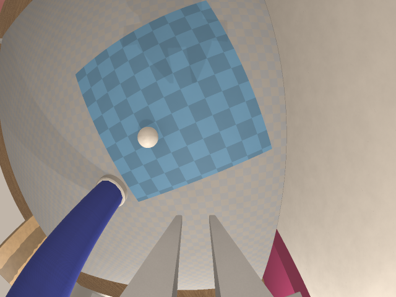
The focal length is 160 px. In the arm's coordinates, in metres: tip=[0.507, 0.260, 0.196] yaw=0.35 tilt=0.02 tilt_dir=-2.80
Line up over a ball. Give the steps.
Ball: at (148, 137)
Going straight down, the gripper lands at: (197, 146)
Offset right in the picture ≈ -0.092 m
Offset up in the picture ≈ 0.031 m
Picture right, in the arm's axes = (cos(yaw), sin(yaw)) = (cos(0.35), sin(0.35)) = (0.939, 0.343)
Picture up, in the arm's axes = (-sin(yaw), cos(yaw)) = (-0.343, 0.939)
Move = offset right × picture right + offset up × picture up = -0.092 × (0.939, 0.343) + 0.031 × (-0.343, 0.939) = (-0.097, -0.002) m
Goal = tip + move = (0.507, 0.260) + (-0.097, -0.002) = (0.410, 0.258) m
Length of the move = √((-0.097)² + (-0.002)²) = 0.097 m
Lined up to begin with (within 0.02 m)? 0.097 ≥ 0.02, so no
